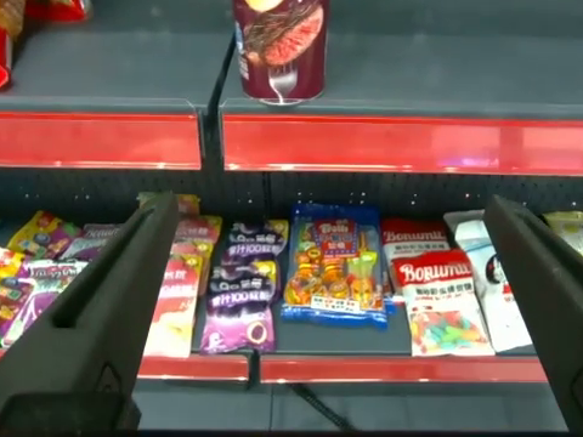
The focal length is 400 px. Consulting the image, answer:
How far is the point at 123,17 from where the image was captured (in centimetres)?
41.1

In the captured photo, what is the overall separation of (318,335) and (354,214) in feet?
0.778

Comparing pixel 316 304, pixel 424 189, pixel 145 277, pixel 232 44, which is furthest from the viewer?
pixel 424 189

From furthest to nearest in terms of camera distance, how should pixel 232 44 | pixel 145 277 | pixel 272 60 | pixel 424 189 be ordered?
pixel 424 189
pixel 232 44
pixel 272 60
pixel 145 277

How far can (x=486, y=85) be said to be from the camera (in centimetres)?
30.6

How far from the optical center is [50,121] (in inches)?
11.47

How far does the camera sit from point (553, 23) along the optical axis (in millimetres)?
409

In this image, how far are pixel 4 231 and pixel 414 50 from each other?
31.37 inches

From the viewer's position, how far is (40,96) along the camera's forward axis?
30.1cm

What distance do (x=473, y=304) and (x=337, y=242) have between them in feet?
0.768

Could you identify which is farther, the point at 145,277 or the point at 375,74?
the point at 375,74

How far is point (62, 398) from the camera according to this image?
6.3cm

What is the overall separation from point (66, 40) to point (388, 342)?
0.540m

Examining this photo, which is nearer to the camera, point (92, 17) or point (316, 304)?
point (92, 17)

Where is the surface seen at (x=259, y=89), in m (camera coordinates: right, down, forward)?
(-0.023, -0.091, 0.281)

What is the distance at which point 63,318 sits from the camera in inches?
3.13

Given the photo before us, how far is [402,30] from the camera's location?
38.9 cm

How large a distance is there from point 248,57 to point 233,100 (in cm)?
3.1

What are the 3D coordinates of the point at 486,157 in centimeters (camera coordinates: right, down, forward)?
(14.0, -4.4, 28.0)

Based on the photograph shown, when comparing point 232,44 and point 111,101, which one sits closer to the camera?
point 111,101

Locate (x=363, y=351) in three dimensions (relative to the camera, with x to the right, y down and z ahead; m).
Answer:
(0.106, 0.195, 0.572)

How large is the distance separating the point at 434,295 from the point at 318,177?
11.35 inches

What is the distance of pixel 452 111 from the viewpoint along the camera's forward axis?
0.276 meters
